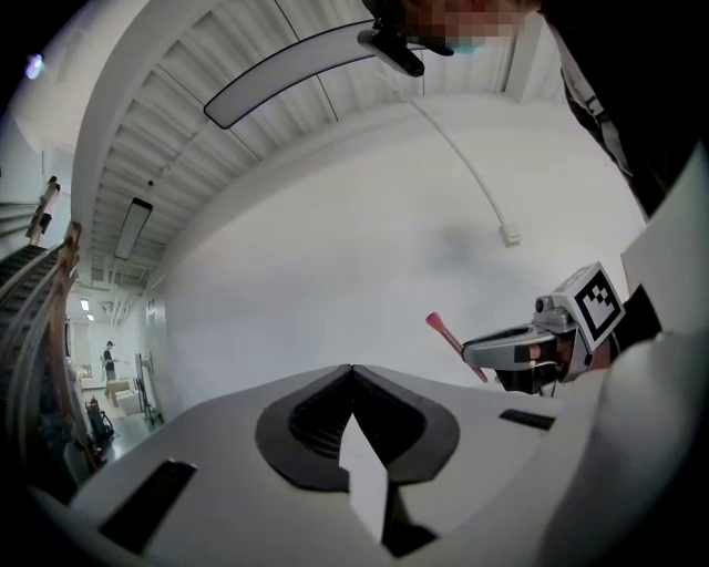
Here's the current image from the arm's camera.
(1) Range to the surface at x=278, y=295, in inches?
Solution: ~33.6 in.
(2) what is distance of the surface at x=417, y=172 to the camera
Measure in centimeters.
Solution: ~73.9 cm.
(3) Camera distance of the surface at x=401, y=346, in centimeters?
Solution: ~65.5 cm.
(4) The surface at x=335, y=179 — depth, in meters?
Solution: ~0.865 m.
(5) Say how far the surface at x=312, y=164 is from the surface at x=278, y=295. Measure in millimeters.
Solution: ~855 mm.
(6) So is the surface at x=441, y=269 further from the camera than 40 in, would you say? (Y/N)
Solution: N.
